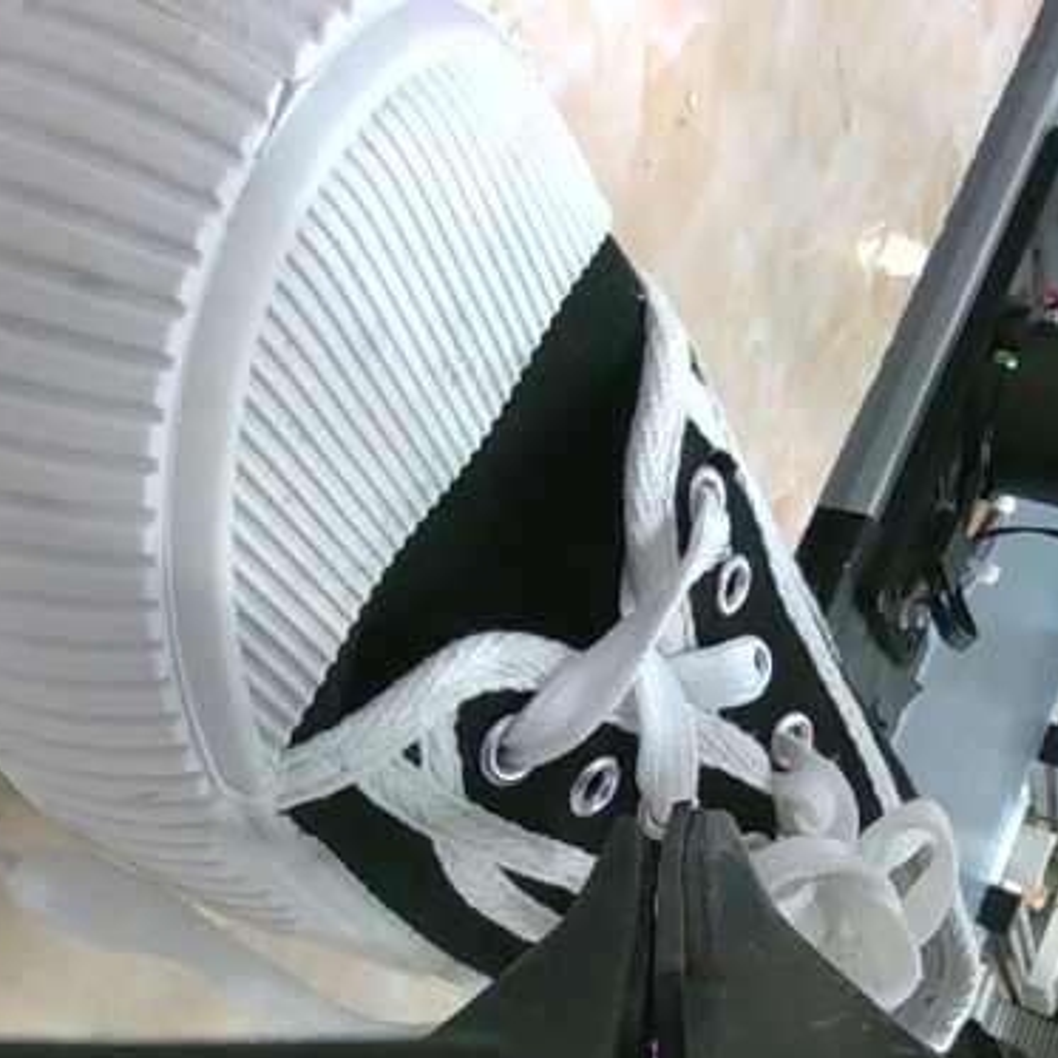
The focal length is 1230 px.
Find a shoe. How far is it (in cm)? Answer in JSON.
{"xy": [353, 597], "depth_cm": 12.0}
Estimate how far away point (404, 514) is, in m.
0.123
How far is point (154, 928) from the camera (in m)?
0.168
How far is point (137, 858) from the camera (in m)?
0.139
